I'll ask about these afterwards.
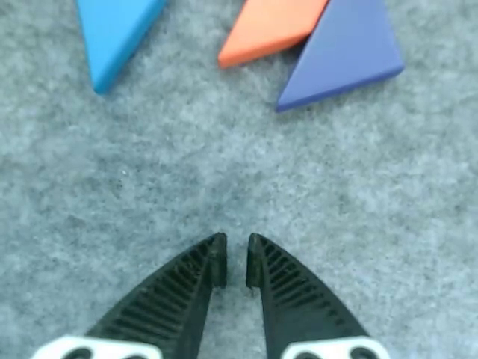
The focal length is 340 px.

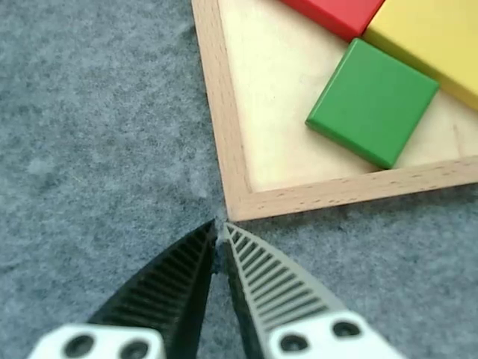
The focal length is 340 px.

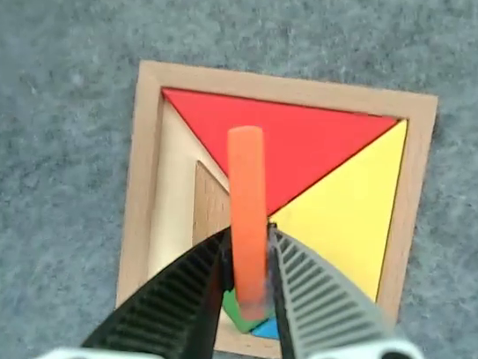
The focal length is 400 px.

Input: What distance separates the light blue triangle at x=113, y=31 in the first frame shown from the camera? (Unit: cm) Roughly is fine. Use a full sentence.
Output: The distance from the camera to the light blue triangle at x=113, y=31 in the first frame shown comes out to 12 cm.
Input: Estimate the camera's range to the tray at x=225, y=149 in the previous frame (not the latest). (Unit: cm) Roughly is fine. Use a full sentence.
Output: The distance between the lens and the tray at x=225, y=149 in the previous frame (not the latest) is 13 cm.
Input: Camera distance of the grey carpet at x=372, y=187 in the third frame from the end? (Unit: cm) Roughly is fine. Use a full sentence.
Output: The distance from the camera to the grey carpet at x=372, y=187 in the third frame from the end comes out to 12 cm.
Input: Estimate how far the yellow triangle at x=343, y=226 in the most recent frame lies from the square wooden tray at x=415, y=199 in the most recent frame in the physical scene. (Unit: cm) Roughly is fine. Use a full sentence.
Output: The square wooden tray at x=415, y=199 in the most recent frame and the yellow triangle at x=343, y=226 in the most recent frame are 3 cm apart.
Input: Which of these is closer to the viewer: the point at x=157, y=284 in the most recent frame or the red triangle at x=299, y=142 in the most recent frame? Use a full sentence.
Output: Of the point at x=157, y=284 in the most recent frame and the red triangle at x=299, y=142 in the most recent frame, the lower depth value goes to the point at x=157, y=284 in the most recent frame.
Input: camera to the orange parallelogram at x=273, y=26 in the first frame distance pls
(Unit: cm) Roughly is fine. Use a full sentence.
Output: The camera is separated from the orange parallelogram at x=273, y=26 in the first frame by 11 cm.
